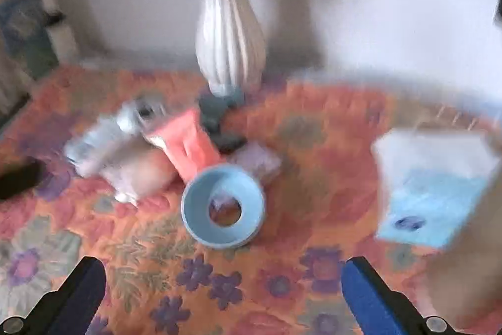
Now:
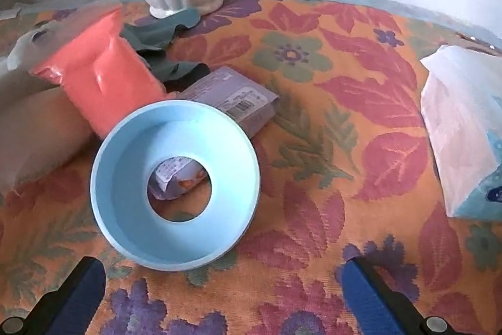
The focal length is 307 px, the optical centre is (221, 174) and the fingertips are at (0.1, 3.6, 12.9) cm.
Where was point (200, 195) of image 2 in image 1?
[235, 214]
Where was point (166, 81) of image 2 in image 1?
[220, 147]
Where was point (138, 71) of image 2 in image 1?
[207, 146]
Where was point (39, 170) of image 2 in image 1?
[142, 193]
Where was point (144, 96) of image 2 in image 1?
[210, 160]
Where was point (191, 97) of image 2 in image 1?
[235, 160]
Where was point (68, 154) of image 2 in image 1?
[161, 186]
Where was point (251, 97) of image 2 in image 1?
[268, 162]
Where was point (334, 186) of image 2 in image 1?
[309, 215]
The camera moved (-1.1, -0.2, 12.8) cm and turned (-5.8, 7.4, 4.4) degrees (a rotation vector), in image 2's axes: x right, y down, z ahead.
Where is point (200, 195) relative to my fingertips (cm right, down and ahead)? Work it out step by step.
Same point in image 1: (235, 214)
Lens distortion: small
With the camera's turn undone = (235, 214) rotated by (5.8, -7.4, -4.4) degrees = (197, 183)
Disparity in y = 183 - 195 = -12 px
Pixels from centre = 183 - 174 = 9 px
Depth = (focal length * move down - pixels from centre * move ahead) / disparity = (307 * (-0.2) - 9 * 12.8) / (-12) = (-61.4 - 115.2) / (-12) = -176.6 / (-12) = 14.7 cm
Right of the camera = (x - centre x) * depth / focal length = (200 - 221) * 14.7 / 307 = -1.0 cm
Down from the camera = (y - centre y) * depth / focal length = (195 - 174) * 14.7 / 307 = 1.0 cm
From the fingertips = (right, down, depth) - fingertips = (-1.0, 1.0, 14.7) - (0.1, 3.6, 12.9) = (-1.1, -2.6, 1.8) cm
Is that point where the fingertips would close? no
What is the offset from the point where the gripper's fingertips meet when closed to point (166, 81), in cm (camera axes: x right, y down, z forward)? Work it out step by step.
Same point in image 1: (220, 147)
Lens distortion: small
With the camera's turn undone = (220, 147) rotated by (5.8, -7.4, -4.4) degrees = (176, 117)
Disparity in y = 117 - 81 = 36 px
Pixels from centre = 117 - 174 = -57 px
Depth = (focal length * move down - pixels from centre * move ahead) / disparity = (307 * (-0.2) - (-57) * 12.8) / 36 = (-61.4 - (-729.6)) / 36 = 668.2 / 36 = 18.6 cm
Right of the camera ~ -3.5 cm
Down from the camera ~ -5.9 cm
From the fingertips = (right, down, depth) - fingertips = (-3.5, -5.9, 18.6) - (0.1, 3.6, 12.9) = (-3.6, -9.5, 5.7) cm
Is that point where the fingertips would close? no
